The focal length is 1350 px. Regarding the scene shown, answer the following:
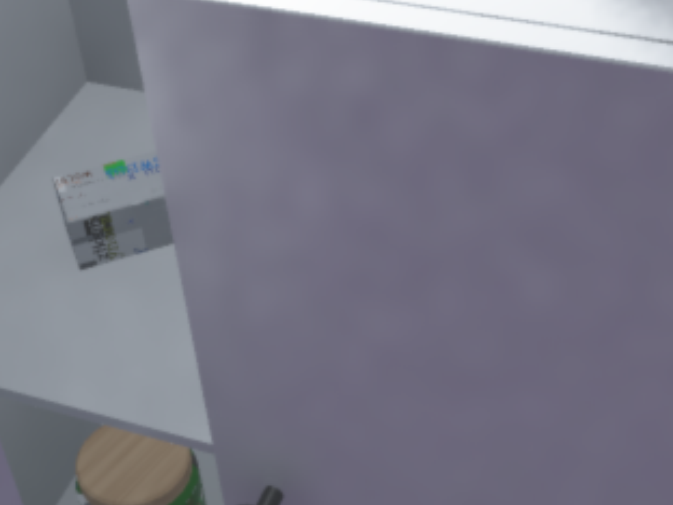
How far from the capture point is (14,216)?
2.608ft

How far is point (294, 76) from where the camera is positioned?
46.3 cm

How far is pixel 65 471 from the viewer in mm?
975

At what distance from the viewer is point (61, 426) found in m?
0.955

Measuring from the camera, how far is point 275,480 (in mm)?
632

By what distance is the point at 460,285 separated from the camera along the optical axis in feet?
1.647

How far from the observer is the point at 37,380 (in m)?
0.696
